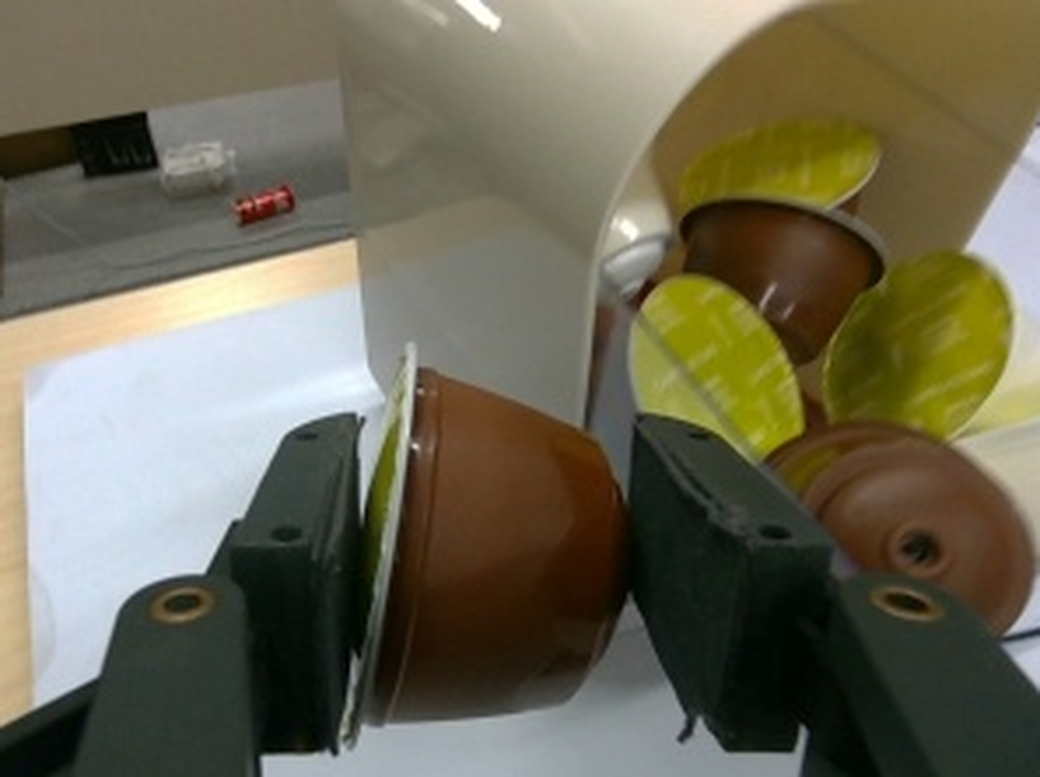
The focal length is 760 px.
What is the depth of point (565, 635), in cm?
8.9
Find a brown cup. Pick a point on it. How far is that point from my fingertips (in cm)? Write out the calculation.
Where the fingertips would meet: at (499, 470), depth ≈ 11.4 cm
Brown cup: at (793, 253), depth ≈ 18.8 cm
Forward = object depth - fingertip depth = 18.8 - 11.4 = 7.4 cm
Right of the fingertips ≈ 7.9 cm
Down from the fingertips ≈ -4.9 cm
Distance = √(forward² + right² + down²) = √(7.4² + 7.9² + (-4.9)²) = 11.9 cm
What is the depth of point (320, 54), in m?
1.462
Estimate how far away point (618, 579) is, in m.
0.092
